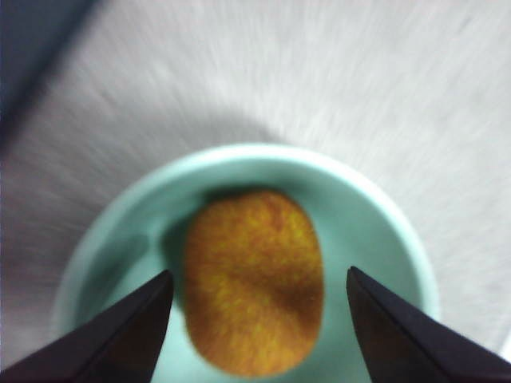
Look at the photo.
How much higher or lower than the tool line is the bowl at <375, 215>, as seen by the wrist camera in cm?
=> Up 1.8 centimetres.
Would lining up on the bowl at <375, 215> mean heading right?
A) Yes B) No
=> A
What's the approach-axis offset to the bowl at <375, 215> from the fingertips in cm?
=> 1.1 centimetres.
